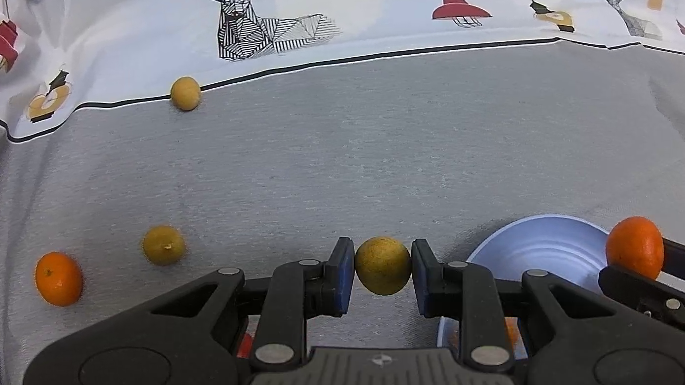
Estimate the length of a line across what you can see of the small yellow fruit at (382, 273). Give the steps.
Actual size ~ 2.3 cm
Opposite edges: (382, 236), (382, 295)
Apparent size = 295 - 236 = 59 px
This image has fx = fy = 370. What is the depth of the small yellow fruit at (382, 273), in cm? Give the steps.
Distance = focal length * actual size / apparent size = 370 * 2.3 / 59 = 14.4 cm
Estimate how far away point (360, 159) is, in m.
0.285
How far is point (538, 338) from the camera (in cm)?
7.5
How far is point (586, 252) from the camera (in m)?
0.260
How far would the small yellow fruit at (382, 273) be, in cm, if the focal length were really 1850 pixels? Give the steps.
Distance = focal length * actual size / apparent size = 1850 * 2.3 / 59 = 72.1 cm
